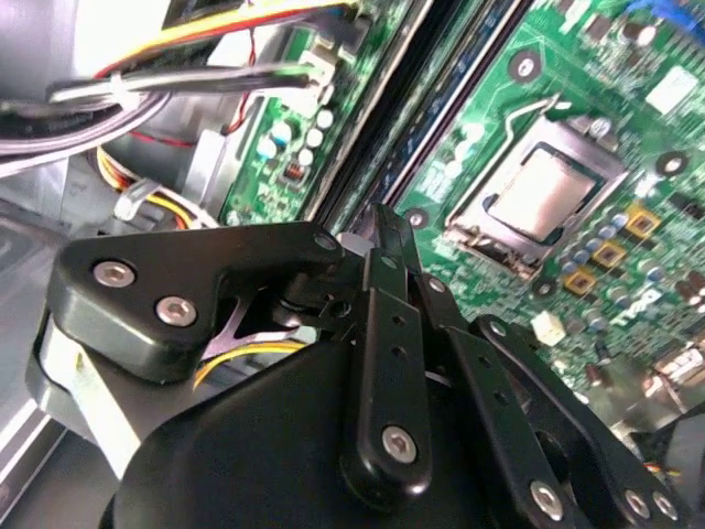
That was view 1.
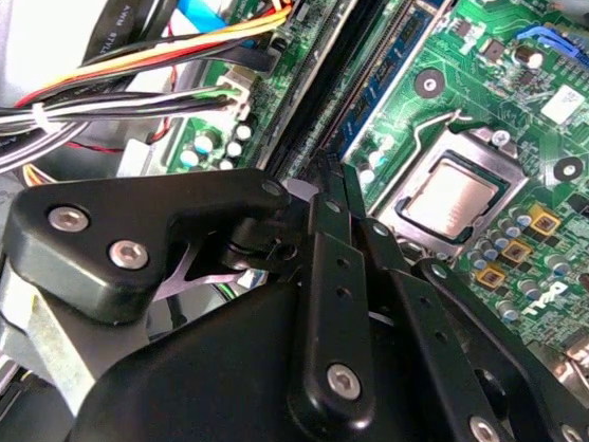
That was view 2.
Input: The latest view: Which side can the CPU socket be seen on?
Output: right
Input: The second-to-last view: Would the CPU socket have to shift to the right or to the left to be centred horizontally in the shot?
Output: left
